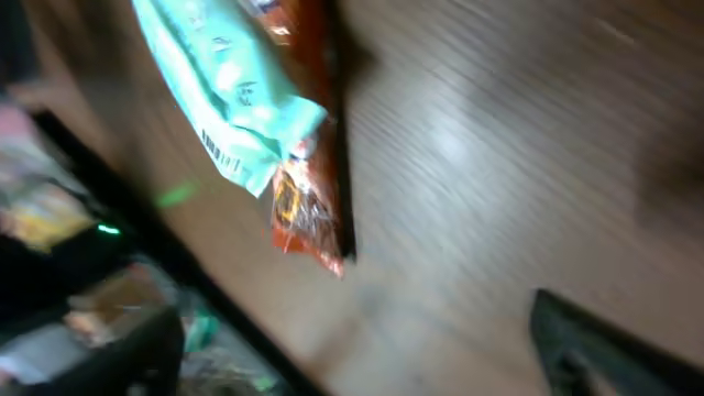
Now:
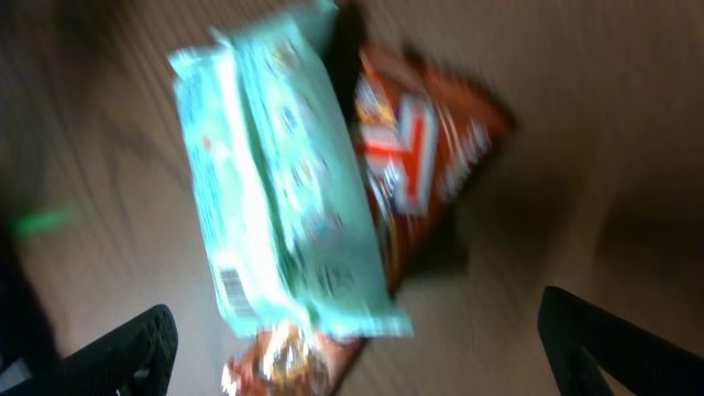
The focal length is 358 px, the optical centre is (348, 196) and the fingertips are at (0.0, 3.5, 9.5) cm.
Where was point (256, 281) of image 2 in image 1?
[212, 131]
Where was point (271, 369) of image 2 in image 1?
[285, 212]
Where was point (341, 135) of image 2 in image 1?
out of view
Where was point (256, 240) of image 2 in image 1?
[192, 96]
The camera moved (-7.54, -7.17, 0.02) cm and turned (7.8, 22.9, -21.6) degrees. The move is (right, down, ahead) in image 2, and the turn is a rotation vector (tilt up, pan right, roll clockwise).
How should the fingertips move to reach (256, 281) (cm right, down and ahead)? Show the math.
Match in image 1: (212, 131)
Lens distortion: small
Without the rotation = (212, 131) rotated by (-7.8, -22.9, 21.6) degrees = (55, 83)
Parallax in x = 55 − 256 = -201 px
Pixels from centre = 55 − 348 = -293 px
Depth = (focal length × move right − pixels from centre × move ahead) ÷ parallax = (358 × (-7.54) − (-293) × 0.02) ÷ (-201) = (-2699.32 − (-5.86)) ÷ (-201) = -2693.46 ÷ (-201) = 13.4 cm
Right of the camera = (x − centre x) × depth ÷ focal length = (256 − 348) × 13.4 ÷ 358 = -3.4 cm
Down from the camera = (y − centre y) × depth ÷ focal length = (281 − 196) × 13.4 ÷ 358 = 3.2 cm
Offset = (right, down, depth) − fingertips = (-3.4, 3.2, 13.4) − (0.0, 3.5, 9.5) = (-3.4, -0.3, 3.9) cm
If I closed now, would that point be between the fingertips? no
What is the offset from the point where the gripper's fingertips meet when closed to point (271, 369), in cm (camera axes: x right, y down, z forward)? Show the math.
Match in image 1: (285, 212)
Lens distortion: small
Without the rotation = (285, 212) rotated by (-7.8, -22.9, 21.6) degrees = (106, 208)
Parallax in x = 106 − 271 = -165 px
Pixels from centre = 106 − 348 = -242 px
Depth = (focal length × move right − pixels from centre × move ahead) ÷ parallax = (358 × (-7.54) − (-242) × 0.02) ÷ (-165) = (-2699.32 − (-4.84)) ÷ (-165) = -2694.48 ÷ (-165) = 16.3 cm
Right of the camera = (x − centre x) × depth ÷ focal length = (271 − 348) × 16.3 ÷ 358 = -3.5 cm
Down from the camera = (y − centre y) × depth ÷ focal length = (369 − 196) × 16.3 ÷ 358 = 7.9 cm
Offset = (right, down, depth) − fingertips = (-3.5, 7.9, 16.3) − (0.0, 3.5, 9.5) = (-3.5, 4.4, 6.8) cm
If I closed now, would that point be between the fingertips? no
